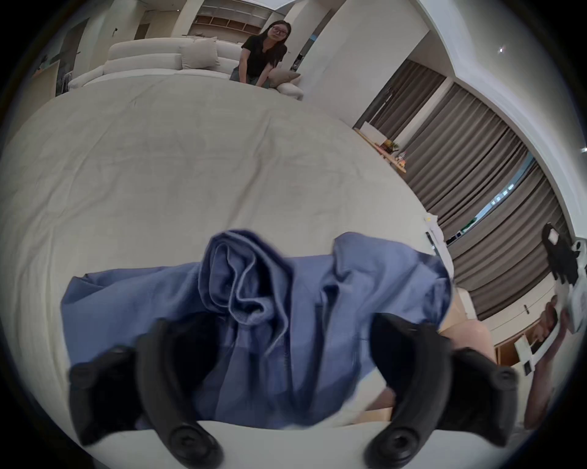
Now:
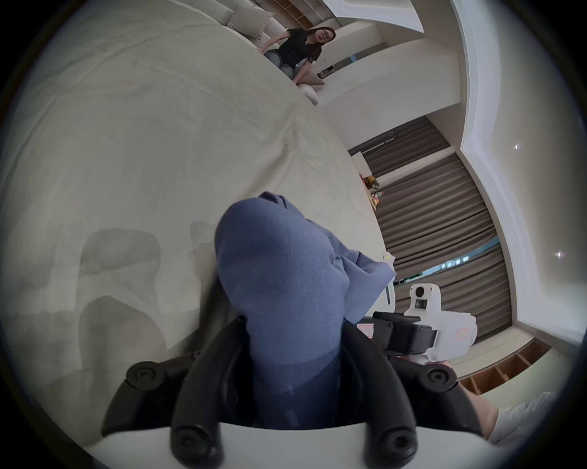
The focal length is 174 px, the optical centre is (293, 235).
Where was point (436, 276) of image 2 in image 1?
[491, 215]
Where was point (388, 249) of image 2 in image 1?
[431, 209]
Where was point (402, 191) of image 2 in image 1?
[424, 142]
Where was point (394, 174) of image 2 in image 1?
[409, 129]
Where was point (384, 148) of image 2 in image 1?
[388, 108]
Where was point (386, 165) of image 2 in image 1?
[398, 123]
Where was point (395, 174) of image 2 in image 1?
[409, 128]
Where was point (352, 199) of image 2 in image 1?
[366, 175]
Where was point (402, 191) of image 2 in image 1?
[423, 143]
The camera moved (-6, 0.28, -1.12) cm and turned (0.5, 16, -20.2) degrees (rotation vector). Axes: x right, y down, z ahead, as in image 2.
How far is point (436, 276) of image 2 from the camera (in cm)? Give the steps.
Same point in image 1: (491, 215)
Lens distortion: too large to triangulate
Estimated depth ≈ 220.7 cm
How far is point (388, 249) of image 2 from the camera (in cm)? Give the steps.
Same point in image 1: (431, 209)
Lens distortion: too large to triangulate
Estimated depth ≈ 281.2 cm
